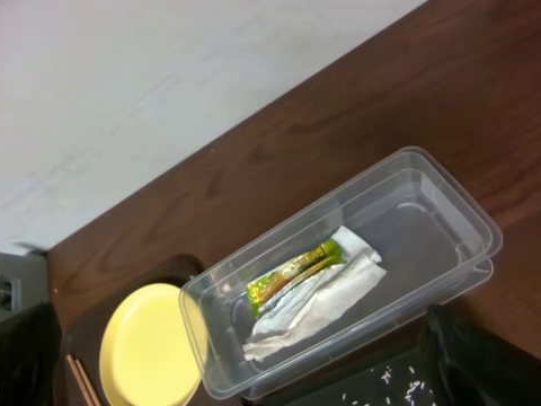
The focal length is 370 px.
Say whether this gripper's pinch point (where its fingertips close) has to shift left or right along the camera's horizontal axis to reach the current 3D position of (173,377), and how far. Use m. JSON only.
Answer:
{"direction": "left", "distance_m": 0.125}

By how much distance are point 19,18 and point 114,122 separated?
176 millimetres

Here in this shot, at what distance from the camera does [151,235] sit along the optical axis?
60.6 centimetres

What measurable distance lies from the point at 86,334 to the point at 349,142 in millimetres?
515

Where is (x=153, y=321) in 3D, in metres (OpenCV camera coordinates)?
(-0.175, 0.179, 0.536)

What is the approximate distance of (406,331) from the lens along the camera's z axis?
16.31 inches

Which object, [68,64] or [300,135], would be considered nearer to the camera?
[68,64]

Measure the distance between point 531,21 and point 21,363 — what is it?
641mm

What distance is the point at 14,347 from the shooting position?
0.238ft

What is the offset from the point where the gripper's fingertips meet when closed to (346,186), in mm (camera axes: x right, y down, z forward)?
(92, -53, 320)

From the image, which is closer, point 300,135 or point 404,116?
point 404,116

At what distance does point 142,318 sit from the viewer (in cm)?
54.6

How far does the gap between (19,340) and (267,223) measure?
0.46 m

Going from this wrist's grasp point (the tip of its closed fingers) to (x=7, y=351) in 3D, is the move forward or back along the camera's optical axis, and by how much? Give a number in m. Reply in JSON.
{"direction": "back", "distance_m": 0.024}

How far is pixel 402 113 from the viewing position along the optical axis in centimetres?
52.1

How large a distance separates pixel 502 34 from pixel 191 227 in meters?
0.51

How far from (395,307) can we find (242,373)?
0.650ft

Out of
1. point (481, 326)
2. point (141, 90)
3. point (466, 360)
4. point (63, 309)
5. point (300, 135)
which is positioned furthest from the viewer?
point (63, 309)

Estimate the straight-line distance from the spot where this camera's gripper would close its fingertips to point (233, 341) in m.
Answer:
0.41

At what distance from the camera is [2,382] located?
7.0cm

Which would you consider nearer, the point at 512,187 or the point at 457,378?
the point at 457,378

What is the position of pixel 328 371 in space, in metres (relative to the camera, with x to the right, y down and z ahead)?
(0.066, 0.192, 0.425)

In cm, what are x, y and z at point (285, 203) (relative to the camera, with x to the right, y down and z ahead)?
(2.1, 0.1, 53.4)

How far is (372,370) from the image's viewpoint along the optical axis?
0.41 m

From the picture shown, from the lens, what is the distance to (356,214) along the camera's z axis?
46.4 centimetres

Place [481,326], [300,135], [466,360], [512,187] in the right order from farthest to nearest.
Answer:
[300,135] > [512,187] > [481,326] > [466,360]

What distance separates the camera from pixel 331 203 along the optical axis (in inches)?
17.10
